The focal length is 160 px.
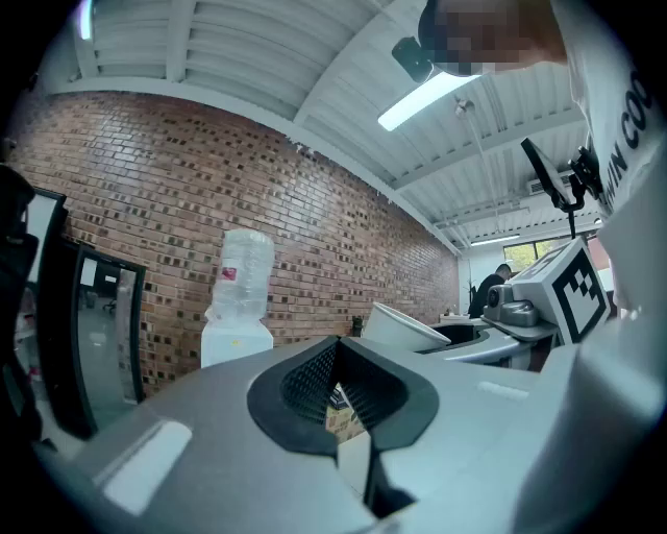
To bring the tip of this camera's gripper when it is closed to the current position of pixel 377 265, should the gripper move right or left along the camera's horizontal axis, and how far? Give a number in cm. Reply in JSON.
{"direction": "right", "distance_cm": 46.8}

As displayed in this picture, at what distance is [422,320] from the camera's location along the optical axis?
2.266 m

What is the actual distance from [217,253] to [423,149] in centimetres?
248.5

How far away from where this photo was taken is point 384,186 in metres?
2.038

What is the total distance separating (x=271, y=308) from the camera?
3.309ft

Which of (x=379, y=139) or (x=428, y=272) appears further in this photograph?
(x=428, y=272)

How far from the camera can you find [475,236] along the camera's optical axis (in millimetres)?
3469

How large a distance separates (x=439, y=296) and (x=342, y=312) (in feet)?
8.231

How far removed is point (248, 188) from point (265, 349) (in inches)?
41.63

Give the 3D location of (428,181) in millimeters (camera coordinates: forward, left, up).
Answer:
(2160, -1520, 1343)

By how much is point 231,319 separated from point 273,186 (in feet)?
3.294

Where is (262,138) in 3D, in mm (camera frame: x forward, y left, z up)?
(1070, 631, 1095)

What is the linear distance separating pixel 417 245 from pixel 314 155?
2026 mm

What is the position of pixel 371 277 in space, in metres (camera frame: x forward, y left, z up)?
(1.632, -0.385, -0.141)

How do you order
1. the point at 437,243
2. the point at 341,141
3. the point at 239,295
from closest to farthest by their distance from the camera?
the point at 239,295, the point at 341,141, the point at 437,243

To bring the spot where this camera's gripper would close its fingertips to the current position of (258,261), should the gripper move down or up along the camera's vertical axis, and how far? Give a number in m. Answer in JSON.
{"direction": "up", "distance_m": 0.068}

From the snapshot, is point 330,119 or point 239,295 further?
point 330,119

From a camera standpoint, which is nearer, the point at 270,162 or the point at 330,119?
the point at 270,162

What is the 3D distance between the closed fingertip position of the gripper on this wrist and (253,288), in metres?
0.644

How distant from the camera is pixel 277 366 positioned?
67 mm

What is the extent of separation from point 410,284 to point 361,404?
2.301 metres

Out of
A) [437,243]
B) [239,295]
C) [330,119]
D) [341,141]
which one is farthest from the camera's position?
[437,243]

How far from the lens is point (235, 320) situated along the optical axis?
0.584 m

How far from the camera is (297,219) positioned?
1.206m

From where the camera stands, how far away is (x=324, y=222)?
1.357 meters

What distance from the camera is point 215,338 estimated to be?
0.478m

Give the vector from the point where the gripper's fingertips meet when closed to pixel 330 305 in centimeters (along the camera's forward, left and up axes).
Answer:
(118.5, 4.4, -28.7)
